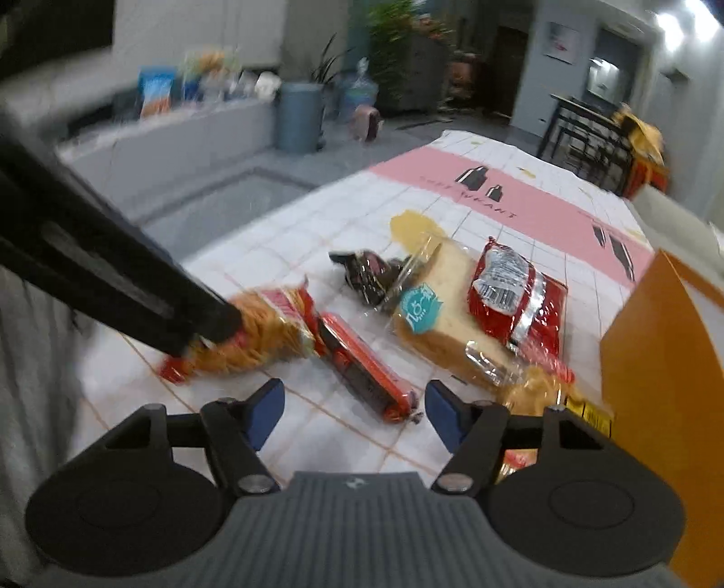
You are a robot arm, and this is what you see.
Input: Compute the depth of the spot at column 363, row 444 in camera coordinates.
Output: approximately 0.182 m
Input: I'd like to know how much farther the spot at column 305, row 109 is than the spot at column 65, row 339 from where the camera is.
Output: approximately 1.381 m
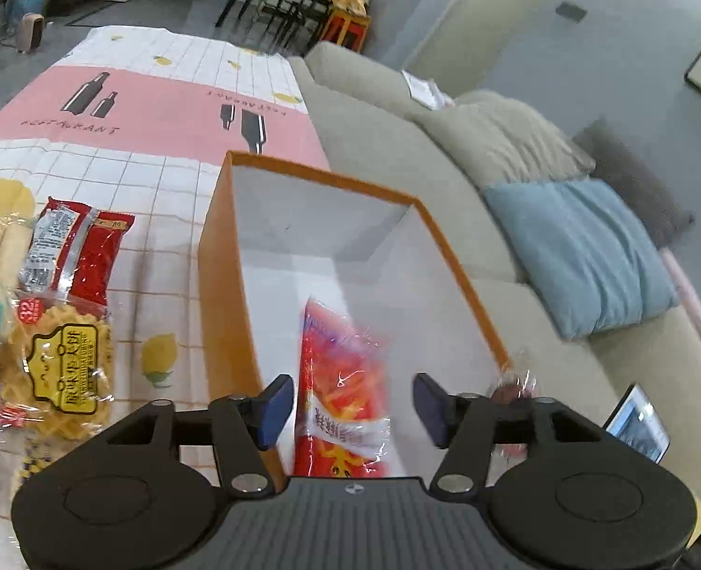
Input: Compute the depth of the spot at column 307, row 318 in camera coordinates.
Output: approximately 0.338 m
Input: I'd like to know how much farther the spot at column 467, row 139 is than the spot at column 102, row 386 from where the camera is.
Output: approximately 0.728 m
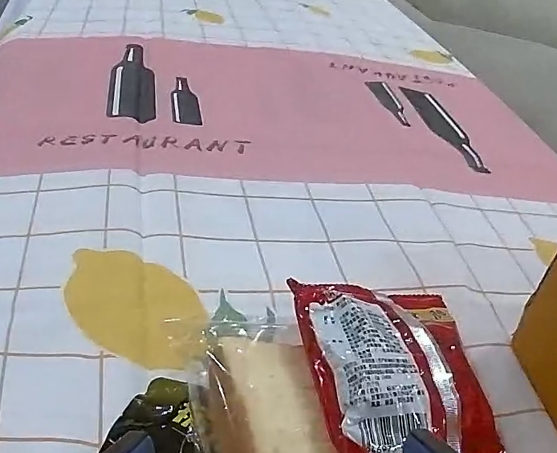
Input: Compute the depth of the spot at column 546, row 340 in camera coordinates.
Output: approximately 0.310 m
